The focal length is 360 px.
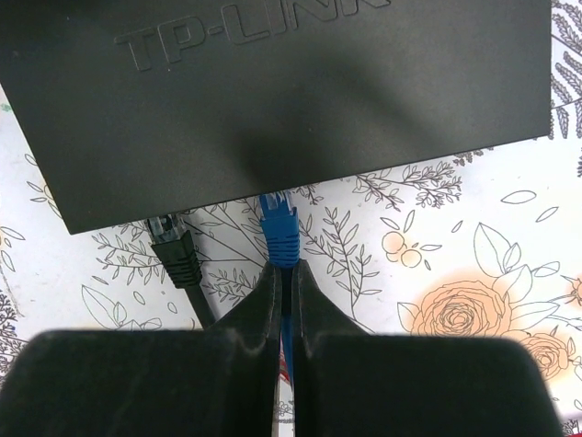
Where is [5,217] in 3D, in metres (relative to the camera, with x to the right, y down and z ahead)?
(-0.123, 0.000, 0.154)

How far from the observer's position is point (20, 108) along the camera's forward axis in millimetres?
113

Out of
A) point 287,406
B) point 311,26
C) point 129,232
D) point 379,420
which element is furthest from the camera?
point 287,406

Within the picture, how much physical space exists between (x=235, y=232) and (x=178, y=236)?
0.023 m

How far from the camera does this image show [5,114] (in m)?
0.139

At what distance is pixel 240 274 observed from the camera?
15.5 cm

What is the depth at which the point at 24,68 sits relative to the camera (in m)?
0.108

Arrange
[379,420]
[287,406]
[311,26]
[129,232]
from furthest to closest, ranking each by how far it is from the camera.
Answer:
[287,406] → [129,232] → [311,26] → [379,420]

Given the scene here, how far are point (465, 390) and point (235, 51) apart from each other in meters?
0.105

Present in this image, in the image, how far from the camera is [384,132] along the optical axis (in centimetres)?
11.4

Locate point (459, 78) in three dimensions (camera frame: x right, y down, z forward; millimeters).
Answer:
(51, -42, 108)

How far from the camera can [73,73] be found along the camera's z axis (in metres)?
0.109

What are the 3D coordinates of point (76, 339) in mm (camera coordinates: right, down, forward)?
(-21, 12, 35)

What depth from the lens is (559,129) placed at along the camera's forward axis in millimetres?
127

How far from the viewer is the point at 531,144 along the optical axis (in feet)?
0.425

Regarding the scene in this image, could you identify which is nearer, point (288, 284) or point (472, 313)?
point (288, 284)

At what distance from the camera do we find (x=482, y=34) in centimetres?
10.4

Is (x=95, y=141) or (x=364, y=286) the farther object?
(x=364, y=286)

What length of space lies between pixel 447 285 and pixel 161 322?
12.8 centimetres

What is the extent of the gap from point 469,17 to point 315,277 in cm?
10.5

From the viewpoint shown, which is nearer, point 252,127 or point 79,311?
point 252,127

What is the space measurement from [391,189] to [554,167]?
0.060m

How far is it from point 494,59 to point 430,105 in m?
0.022
